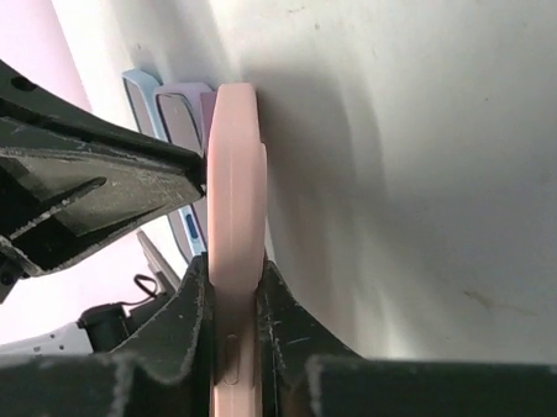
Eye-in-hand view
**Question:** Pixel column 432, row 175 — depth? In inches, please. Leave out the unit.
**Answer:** 4.0

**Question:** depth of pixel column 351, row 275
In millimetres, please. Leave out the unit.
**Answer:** 151

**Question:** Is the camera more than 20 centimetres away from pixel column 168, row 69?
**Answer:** Yes

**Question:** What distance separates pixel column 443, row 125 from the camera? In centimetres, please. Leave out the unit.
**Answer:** 9.3

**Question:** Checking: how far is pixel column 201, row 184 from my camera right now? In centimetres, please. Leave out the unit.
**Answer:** 17.9

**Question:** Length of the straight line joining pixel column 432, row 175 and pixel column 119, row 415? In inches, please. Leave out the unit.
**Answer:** 3.3

